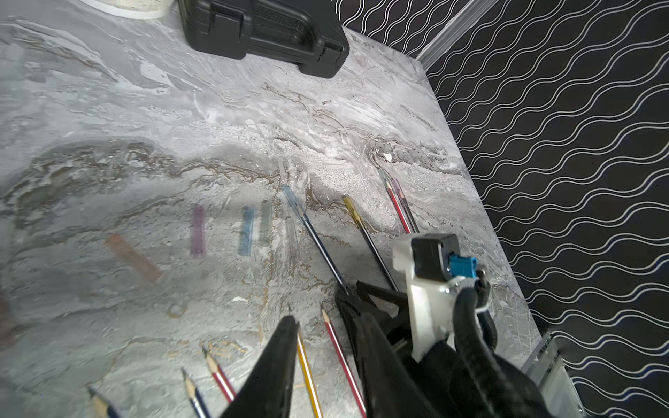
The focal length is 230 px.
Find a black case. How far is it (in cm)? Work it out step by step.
Position in the image: (264, 32)
Opposite edges: (185, 39), (346, 39)
Size in pixels = 346 - 185 = 161 px
Actual size ≈ 22.3 cm
Depth = focal length * actual size / size in pixels = 230 * 22.3 / 161 = 31.9 cm
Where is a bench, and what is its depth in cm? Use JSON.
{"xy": [109, 109], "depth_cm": 21.9}
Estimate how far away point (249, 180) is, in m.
0.269
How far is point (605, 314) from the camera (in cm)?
44.2
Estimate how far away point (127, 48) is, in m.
0.249
